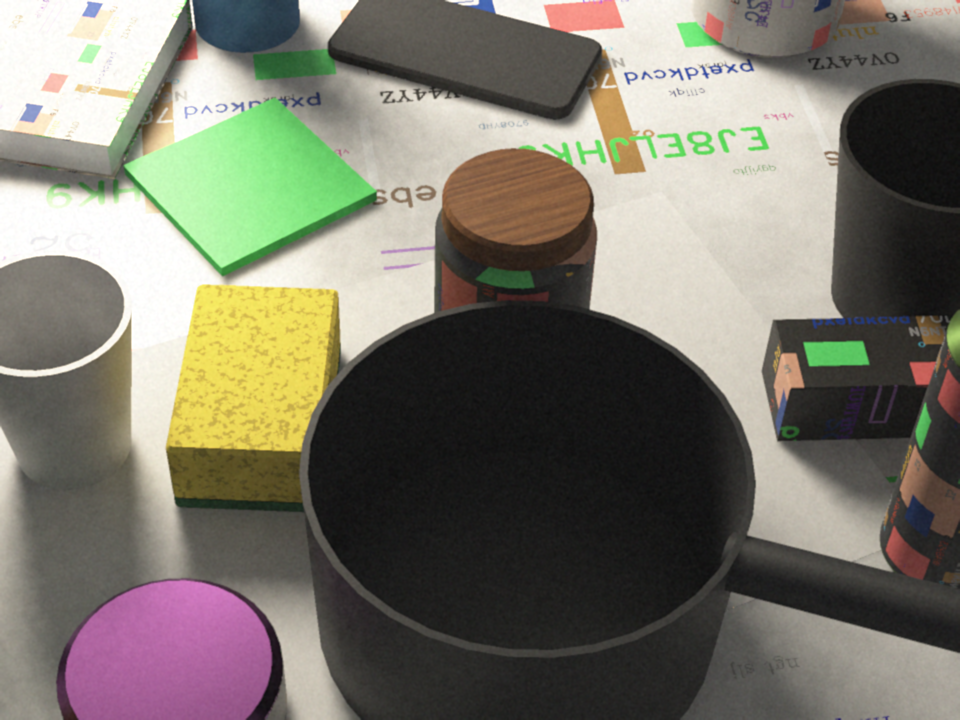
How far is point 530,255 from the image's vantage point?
688 millimetres

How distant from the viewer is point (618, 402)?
0.72 metres

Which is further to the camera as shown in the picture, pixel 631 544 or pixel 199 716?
pixel 631 544

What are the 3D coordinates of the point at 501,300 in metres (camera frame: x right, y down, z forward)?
(0.009, -0.025, 0.704)

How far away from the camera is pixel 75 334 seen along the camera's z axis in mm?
746

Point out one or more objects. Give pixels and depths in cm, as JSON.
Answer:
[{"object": "cup", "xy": [887, 227], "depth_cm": 75.5}, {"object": "sponge", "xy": [250, 394], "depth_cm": 72.9}]

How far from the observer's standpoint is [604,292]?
83.3 cm

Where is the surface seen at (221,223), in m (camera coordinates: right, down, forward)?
(-0.129, -0.068, 0.849)

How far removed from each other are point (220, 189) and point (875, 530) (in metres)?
0.36

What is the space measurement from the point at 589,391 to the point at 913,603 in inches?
7.20

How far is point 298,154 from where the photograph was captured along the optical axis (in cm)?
88.6

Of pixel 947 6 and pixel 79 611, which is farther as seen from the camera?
pixel 947 6

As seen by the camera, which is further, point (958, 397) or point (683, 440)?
point (683, 440)

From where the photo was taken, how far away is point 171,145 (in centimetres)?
88.8

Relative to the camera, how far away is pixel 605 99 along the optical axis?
3.062 ft

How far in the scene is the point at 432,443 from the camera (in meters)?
0.74

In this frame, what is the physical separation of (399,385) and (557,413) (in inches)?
3.01

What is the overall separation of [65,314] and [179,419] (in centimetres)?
7.2
